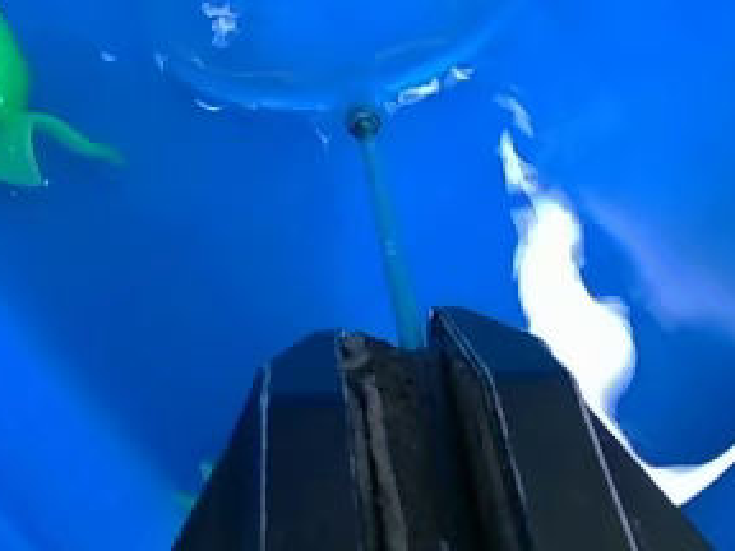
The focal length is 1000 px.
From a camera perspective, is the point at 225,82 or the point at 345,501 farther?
the point at 225,82

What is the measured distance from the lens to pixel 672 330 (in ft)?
0.514

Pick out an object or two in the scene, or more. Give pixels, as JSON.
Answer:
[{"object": "net", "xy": [335, 16]}]

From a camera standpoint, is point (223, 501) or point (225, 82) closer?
point (223, 501)

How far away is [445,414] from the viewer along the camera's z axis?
7.6 centimetres

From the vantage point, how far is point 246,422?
7.3 centimetres

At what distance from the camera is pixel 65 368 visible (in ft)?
0.480

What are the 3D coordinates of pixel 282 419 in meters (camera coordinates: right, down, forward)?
(-0.006, 0.010, 0.071)

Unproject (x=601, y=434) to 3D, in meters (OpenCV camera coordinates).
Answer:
(0.016, 0.011, 0.070)

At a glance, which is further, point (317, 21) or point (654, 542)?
point (317, 21)

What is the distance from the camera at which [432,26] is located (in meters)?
0.166

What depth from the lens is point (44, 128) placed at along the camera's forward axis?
0.157m

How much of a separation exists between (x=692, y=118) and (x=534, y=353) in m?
0.102

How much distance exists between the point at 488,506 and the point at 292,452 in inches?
0.54

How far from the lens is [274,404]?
7.3 cm

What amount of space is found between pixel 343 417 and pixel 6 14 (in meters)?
0.116

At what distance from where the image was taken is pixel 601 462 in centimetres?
6.7
